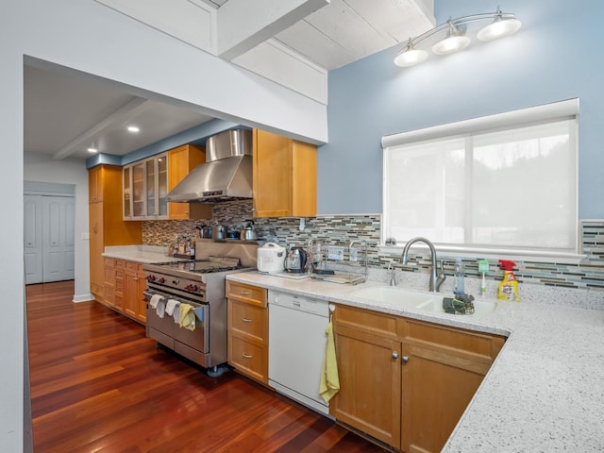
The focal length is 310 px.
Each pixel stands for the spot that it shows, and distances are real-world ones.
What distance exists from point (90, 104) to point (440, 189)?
3.25 m

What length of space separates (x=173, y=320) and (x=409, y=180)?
2444mm

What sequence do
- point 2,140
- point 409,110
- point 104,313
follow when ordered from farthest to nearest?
1. point 104,313
2. point 409,110
3. point 2,140

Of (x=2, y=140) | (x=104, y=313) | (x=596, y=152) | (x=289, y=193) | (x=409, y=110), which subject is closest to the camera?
(x=2, y=140)

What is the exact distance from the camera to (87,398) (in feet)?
7.55

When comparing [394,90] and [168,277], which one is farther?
[168,277]

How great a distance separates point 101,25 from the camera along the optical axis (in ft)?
4.54

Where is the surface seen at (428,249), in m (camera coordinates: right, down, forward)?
(0.88, 0.16, 2.14)

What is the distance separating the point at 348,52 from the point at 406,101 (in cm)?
61

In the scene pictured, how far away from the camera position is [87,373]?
2.70m

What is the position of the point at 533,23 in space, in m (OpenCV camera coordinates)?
(1.29, -1.13, 1.73)

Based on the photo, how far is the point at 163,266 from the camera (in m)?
3.11

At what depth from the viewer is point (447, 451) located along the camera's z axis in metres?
0.57

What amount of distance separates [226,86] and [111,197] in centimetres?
412

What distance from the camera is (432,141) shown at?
2.16 meters

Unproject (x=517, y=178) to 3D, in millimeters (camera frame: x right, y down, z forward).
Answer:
(1283, -283, 1841)

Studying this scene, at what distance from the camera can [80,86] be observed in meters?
2.60

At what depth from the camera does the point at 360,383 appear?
1.83m

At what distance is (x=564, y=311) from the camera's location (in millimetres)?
1559

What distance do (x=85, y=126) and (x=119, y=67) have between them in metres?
2.91

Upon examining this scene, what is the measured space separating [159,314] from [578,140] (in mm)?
3334

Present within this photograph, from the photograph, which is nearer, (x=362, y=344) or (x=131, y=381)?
(x=362, y=344)

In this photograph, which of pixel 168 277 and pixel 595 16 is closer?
pixel 595 16
